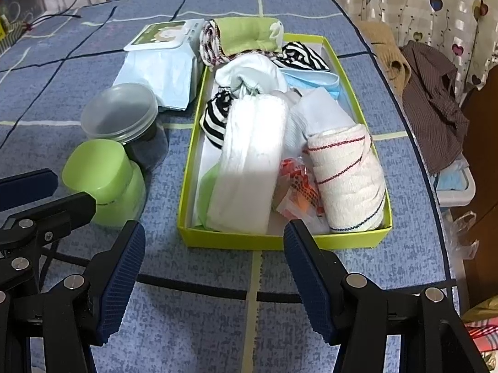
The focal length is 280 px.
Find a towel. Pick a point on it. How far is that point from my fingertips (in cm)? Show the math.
Where the fingertips would meet: pixel (214, 230), depth ≈ 12.9 cm
Towel: pixel (240, 205), depth ≈ 19.4 cm
Ahead = object depth - fingertip depth = 19.4 - 12.9 = 6.5 cm
Right of the fingertips ≈ 1.8 cm
Down from the fingertips ≈ 0.1 cm
Straight-line distance = sqrt(ahead^2 + right^2 + down^2) = sqrt(6.5^2 + 1.8^2 + 0.1^2) = 6.7 cm
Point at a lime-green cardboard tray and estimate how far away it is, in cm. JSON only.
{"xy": [194, 234], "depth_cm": 18.8}
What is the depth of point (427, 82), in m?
0.60
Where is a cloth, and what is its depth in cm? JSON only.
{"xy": [438, 121], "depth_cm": 55.7}
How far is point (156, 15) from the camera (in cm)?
51.6
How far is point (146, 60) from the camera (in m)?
0.27
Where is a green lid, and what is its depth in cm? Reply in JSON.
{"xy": [97, 168], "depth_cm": 18.8}
